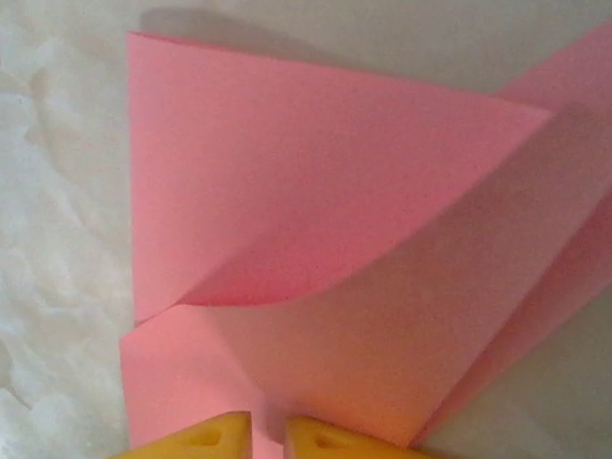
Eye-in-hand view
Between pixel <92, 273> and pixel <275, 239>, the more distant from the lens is pixel <92, 273>.
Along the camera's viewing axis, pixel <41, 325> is 13.8cm out.
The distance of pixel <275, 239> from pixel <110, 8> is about 4.9cm.
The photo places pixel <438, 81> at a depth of 6.1cm.
